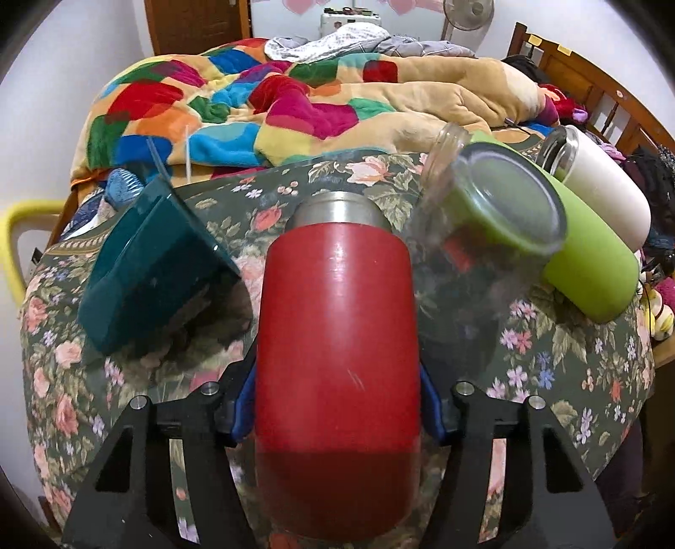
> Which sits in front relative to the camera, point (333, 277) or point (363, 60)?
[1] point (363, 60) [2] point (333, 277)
[2] point (333, 277)
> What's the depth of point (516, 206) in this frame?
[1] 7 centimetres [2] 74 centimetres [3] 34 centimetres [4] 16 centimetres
[1] 7 centimetres
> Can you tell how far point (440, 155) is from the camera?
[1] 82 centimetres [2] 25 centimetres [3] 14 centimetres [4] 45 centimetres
[3] 14 centimetres
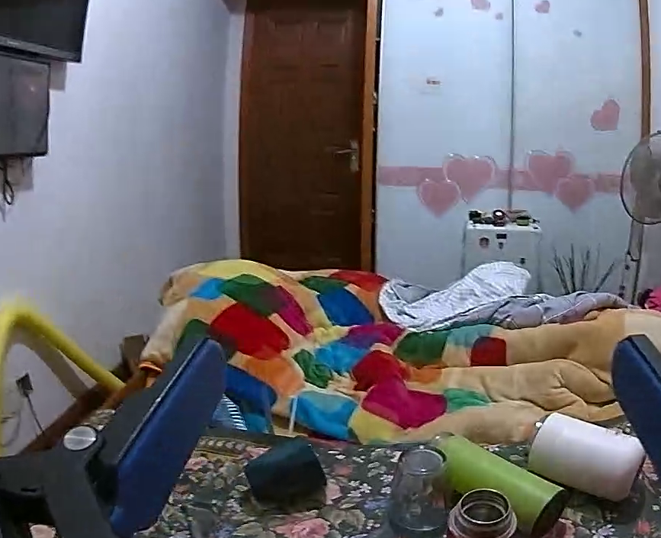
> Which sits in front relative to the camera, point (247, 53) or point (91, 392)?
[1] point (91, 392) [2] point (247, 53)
[1] point (91, 392)
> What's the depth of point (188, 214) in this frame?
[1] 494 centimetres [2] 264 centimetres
[2] 264 centimetres
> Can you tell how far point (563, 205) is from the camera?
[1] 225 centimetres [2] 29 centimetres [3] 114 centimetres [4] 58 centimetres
[1] 225 centimetres
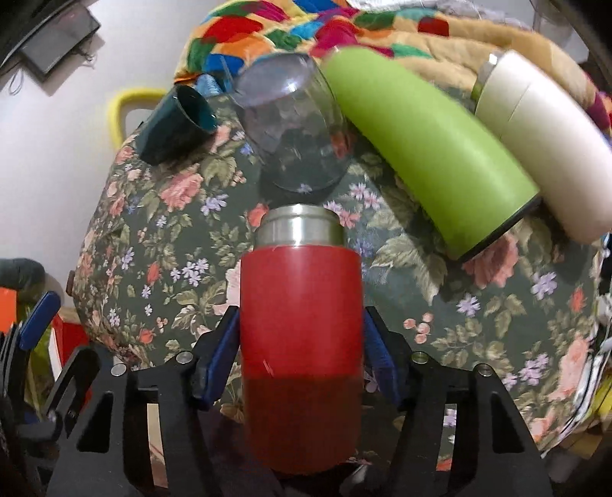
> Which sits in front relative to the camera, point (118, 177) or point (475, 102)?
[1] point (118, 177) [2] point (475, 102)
[2] point (475, 102)
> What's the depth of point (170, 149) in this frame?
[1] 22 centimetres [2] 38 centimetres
[1] 22 centimetres
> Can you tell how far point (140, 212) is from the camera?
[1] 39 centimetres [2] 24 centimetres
[2] 24 centimetres
